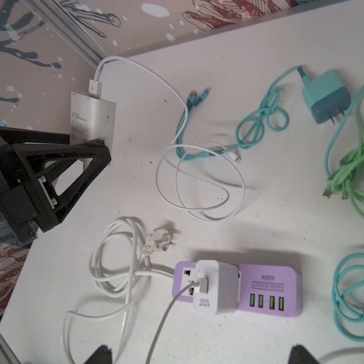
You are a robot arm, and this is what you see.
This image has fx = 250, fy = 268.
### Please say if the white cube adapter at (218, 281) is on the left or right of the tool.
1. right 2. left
1

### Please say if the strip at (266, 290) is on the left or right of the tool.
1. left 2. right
2

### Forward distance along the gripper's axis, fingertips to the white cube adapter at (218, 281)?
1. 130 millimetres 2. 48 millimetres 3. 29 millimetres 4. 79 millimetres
1

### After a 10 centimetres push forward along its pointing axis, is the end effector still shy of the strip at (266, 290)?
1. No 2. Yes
2

